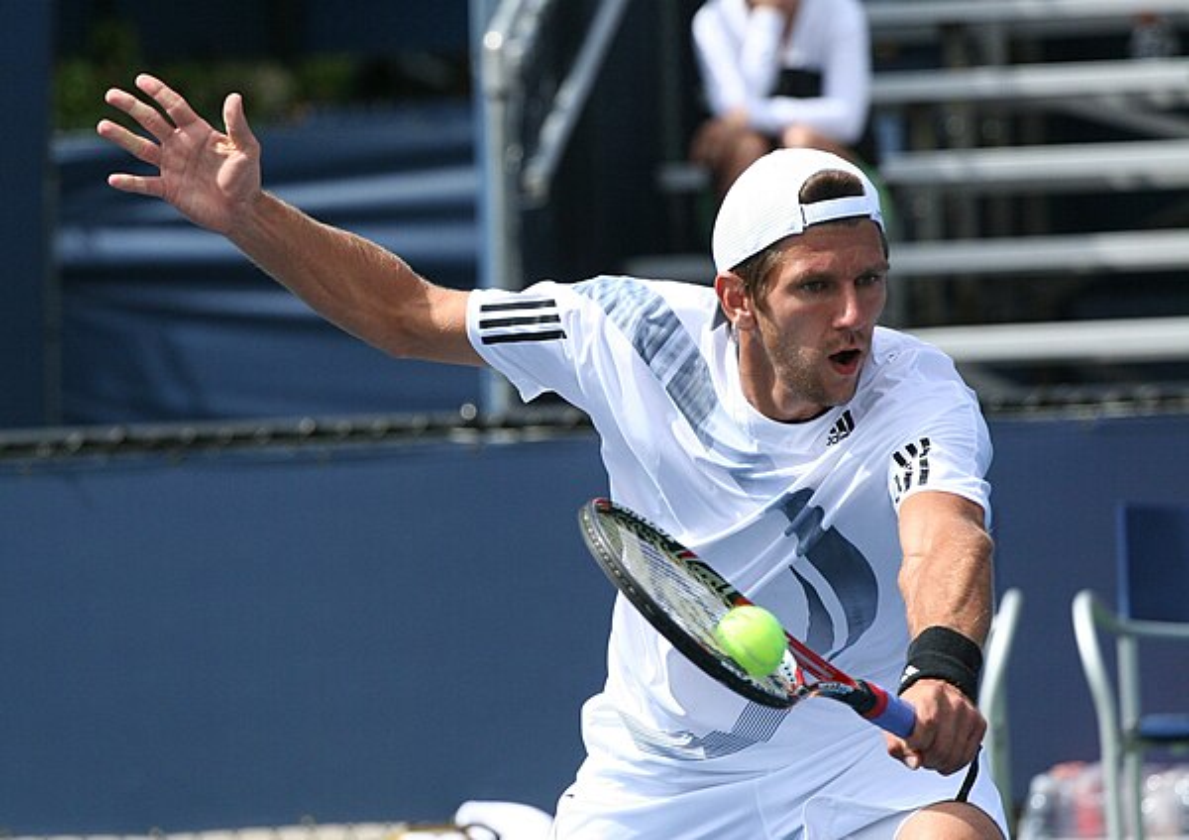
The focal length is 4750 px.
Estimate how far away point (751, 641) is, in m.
7.027
